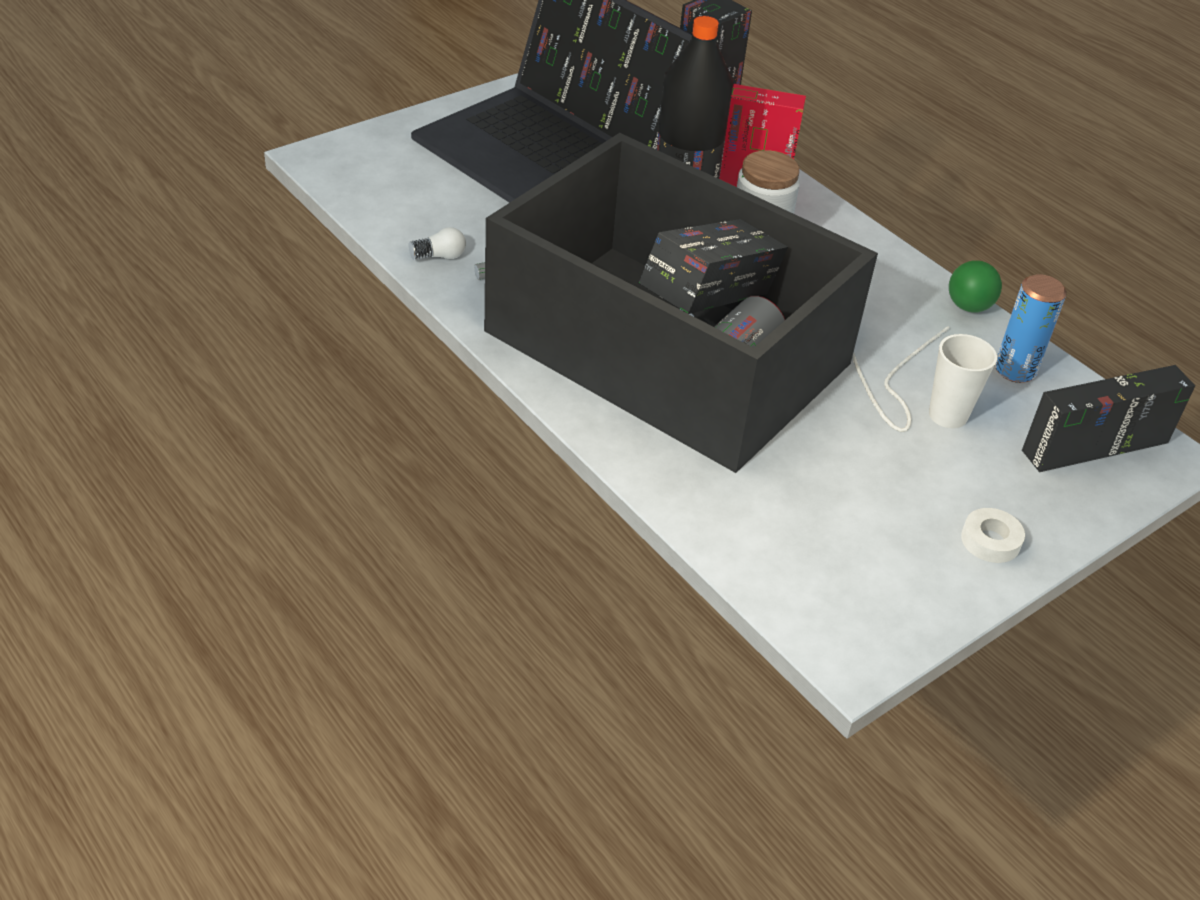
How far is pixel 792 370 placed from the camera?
5.273ft

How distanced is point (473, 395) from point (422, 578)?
1.606ft

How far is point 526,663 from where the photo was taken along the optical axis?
2.355 meters

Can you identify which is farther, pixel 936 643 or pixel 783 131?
pixel 783 131

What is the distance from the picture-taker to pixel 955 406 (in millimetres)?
1669

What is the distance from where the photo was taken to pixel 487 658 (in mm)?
2357

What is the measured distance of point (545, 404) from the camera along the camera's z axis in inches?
66.14

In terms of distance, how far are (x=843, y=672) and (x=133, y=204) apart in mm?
2355

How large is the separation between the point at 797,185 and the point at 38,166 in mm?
2165

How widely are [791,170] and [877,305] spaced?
210mm

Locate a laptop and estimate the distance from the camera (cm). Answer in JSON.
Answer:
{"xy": [563, 95], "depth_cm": 212.7}

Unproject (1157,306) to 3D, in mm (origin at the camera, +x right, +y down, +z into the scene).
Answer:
(1259, -324, 3201)

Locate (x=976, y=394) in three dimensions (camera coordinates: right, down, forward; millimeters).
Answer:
(441, -65, 1659)

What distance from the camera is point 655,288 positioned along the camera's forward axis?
1.598m

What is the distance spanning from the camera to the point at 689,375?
1.579m

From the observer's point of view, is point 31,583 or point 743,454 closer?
point 743,454

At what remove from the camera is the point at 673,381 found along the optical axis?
5.251 ft

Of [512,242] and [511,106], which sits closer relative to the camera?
[512,242]
